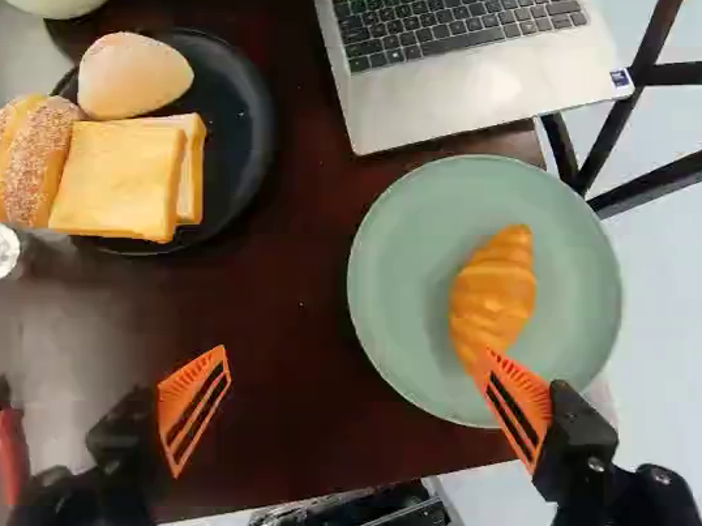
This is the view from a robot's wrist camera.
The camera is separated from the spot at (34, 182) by 11 inches.
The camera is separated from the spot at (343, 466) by 10 inches.
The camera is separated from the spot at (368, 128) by 13 inches.
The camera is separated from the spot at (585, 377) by 10 inches.
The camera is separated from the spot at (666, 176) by 16 inches.
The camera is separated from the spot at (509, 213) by 12 inches.
